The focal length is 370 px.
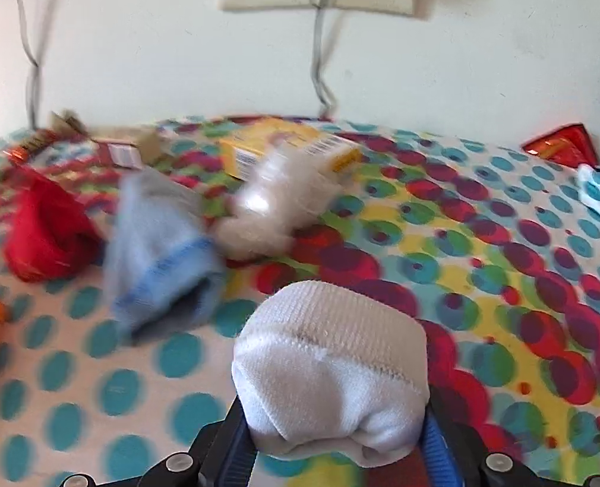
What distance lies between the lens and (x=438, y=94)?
0.31m

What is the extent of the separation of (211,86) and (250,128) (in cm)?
11.5

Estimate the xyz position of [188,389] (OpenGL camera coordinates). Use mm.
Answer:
(-50, -62, -145)

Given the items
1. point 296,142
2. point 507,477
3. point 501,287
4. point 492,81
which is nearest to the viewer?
point 507,477

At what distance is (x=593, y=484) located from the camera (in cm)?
4.8

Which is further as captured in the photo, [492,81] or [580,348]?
[492,81]

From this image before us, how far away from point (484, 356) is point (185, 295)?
0.15m

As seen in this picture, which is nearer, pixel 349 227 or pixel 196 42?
pixel 349 227

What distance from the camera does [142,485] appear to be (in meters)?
0.06

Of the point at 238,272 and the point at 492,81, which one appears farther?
the point at 492,81

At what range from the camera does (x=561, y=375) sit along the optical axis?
137 mm

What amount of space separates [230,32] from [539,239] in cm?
31.4

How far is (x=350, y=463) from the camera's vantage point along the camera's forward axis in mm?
118

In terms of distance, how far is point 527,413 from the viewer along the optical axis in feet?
0.41

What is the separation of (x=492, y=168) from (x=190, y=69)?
301 millimetres

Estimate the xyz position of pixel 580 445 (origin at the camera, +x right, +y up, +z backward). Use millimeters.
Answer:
(124, -86, -108)

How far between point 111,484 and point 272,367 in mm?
53

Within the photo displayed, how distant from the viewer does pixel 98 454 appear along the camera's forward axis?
120 mm

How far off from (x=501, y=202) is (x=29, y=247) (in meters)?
0.32

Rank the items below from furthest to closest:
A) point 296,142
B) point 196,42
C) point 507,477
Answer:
point 196,42 > point 296,142 > point 507,477

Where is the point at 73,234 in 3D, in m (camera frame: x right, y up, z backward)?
(-0.127, 0.010, -0.177)

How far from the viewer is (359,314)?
0.10m

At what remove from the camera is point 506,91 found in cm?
28.7
